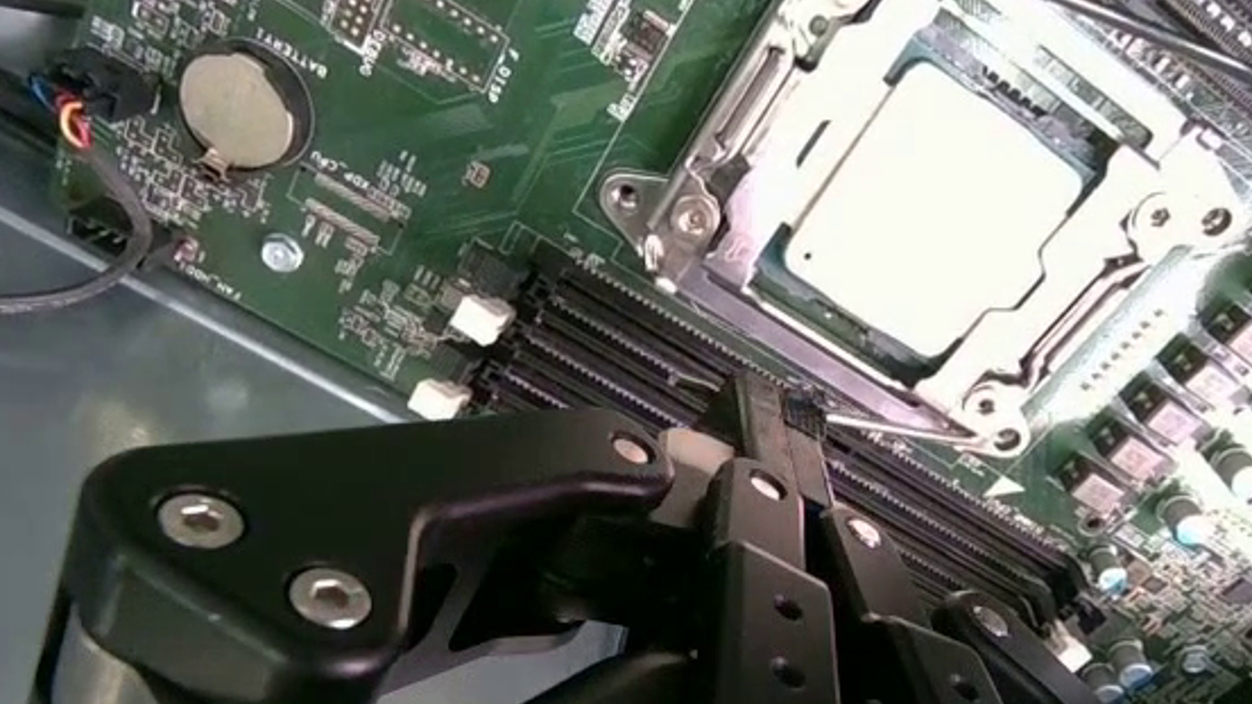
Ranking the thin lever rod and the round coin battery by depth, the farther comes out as the thin lever rod.
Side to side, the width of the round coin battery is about 0.9 in.
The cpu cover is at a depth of 6.8 in.
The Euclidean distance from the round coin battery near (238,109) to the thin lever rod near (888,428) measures 5.4 in.
